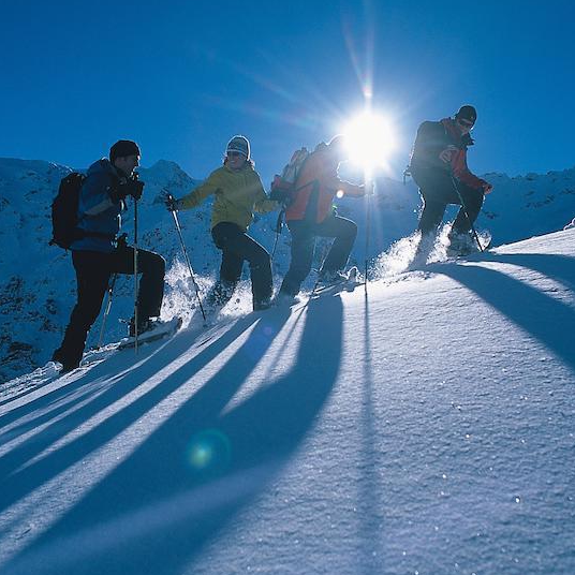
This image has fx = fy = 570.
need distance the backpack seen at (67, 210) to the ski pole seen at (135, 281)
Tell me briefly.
Approximately 0.71 m.
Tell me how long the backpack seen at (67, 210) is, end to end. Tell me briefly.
Maybe 0.56 m.
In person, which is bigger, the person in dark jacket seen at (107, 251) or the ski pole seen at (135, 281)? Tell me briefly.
Larger one: the person in dark jacket.
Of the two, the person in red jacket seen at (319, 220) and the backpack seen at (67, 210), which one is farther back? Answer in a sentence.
My answer is the person in red jacket.
